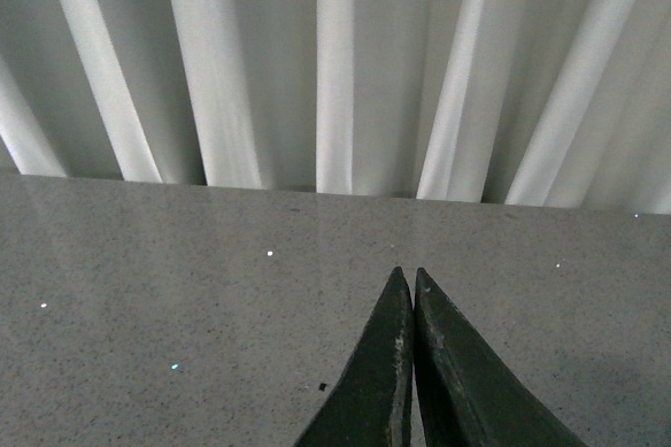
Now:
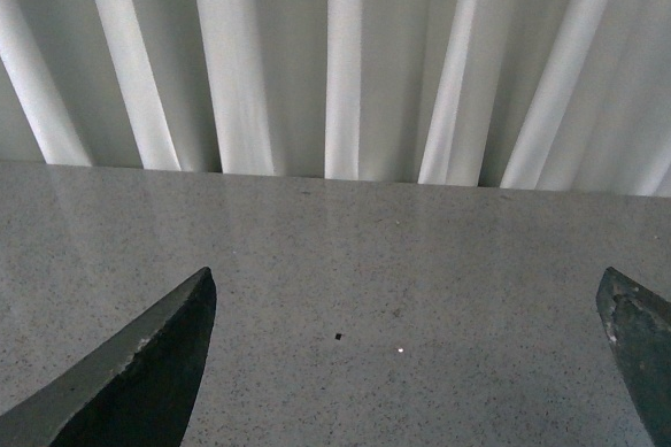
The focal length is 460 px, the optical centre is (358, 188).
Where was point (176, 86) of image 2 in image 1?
[153, 95]
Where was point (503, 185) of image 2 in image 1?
[509, 202]
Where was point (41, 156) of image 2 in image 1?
[14, 166]
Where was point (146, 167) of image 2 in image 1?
[126, 178]
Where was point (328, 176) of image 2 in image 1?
[319, 190]
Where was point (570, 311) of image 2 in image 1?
[580, 357]
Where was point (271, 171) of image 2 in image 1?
[259, 185]
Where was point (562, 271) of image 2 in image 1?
[571, 307]
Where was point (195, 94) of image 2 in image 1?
[175, 102]
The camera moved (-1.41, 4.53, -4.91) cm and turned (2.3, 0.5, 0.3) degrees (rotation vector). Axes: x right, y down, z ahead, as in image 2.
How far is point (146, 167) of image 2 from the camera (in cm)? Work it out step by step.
Match in image 1: (126, 178)
Lens distortion: small
With the camera's turn undone = (126, 178) rotated by (-2.3, -0.5, -0.3) degrees = (121, 198)
Disparity in y = 198 − 167 = 31 px
Pixels from centre = 198 − 188 = 10 px
Depth = (focal length × move down − pixels from centre × move ahead) / disparity = (460 × 4.53 − 10 × (-4.91)) / 31 = (2083.8 − (-49.1)) / 31 = 2132.9 / 31 = 68.8 cm
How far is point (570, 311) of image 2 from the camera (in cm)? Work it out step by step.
Match in image 1: (580, 357)
Lens distortion: small
With the camera's turn undone = (580, 357) rotated by (-2.3, -0.5, -0.3) degrees = (579, 376)
Disparity in y = 376 − 311 = 65 px
Pixels from centre = 376 − 188 = 188 px
Depth = (focal length × move down − pixels from centre × move ahead) / disparity = (460 × 4.53 − 188 × (-4.91)) / 65 = (2083.8 − (-923.08)) / 65 = 3006.88 / 65 = 46.3 cm
